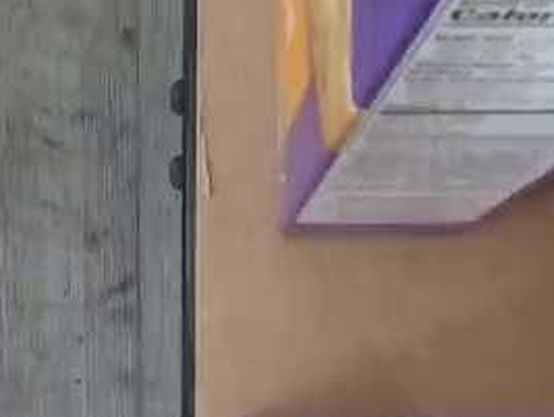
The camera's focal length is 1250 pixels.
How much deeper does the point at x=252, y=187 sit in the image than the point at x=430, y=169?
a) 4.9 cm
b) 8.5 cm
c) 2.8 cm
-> b
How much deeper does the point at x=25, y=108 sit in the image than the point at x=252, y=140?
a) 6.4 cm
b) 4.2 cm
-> a
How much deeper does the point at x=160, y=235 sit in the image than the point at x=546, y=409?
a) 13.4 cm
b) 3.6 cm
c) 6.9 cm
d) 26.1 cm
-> c
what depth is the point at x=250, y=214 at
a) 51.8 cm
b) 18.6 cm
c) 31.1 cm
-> c
